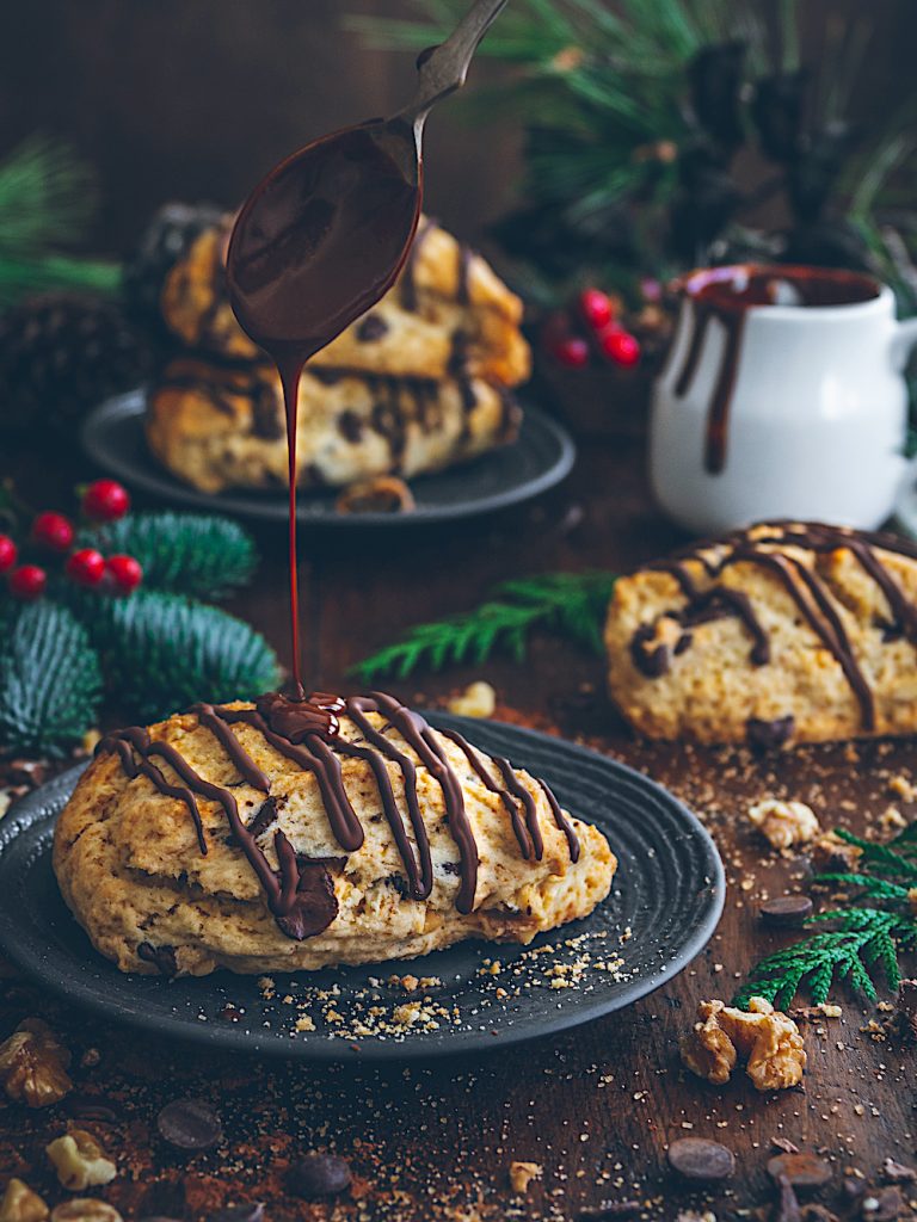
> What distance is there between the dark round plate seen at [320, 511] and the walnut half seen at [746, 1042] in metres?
0.242
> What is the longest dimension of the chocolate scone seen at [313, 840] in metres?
0.118
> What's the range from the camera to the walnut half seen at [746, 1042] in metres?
0.483
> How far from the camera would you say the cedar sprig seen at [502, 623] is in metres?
0.632
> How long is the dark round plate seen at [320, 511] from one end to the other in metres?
0.144
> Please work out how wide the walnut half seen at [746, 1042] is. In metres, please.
0.025
